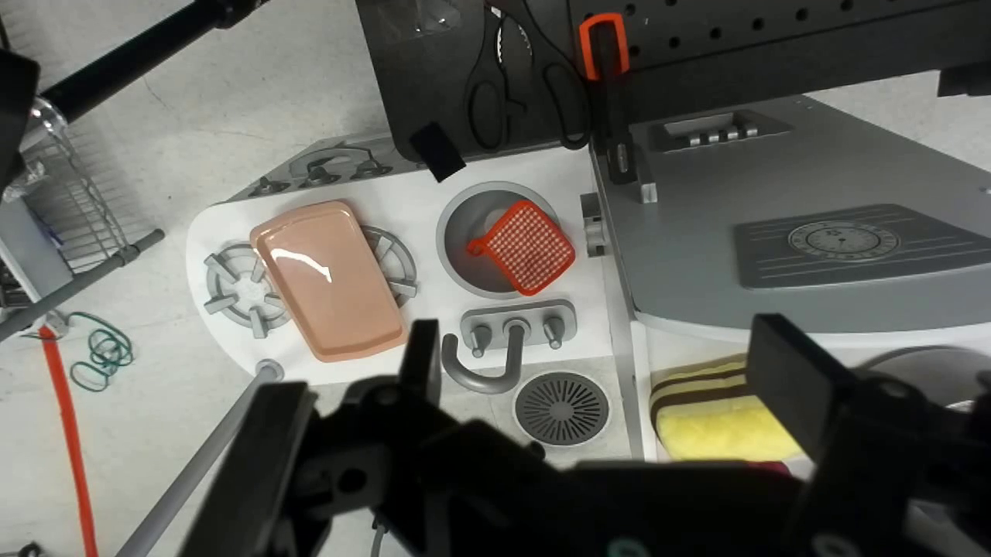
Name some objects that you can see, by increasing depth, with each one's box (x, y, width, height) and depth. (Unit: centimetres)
- yellow striped cloth: [650, 355, 151, 106], 30.7 cm
- black scissors: [465, 0, 126, 152], 39.9 cm
- red mesh strainer: [468, 200, 107, 96], 74.8 cm
- toy kitchen: [187, 97, 804, 363], 75.8 cm
- green cable: [67, 312, 67, 80], 147.1 cm

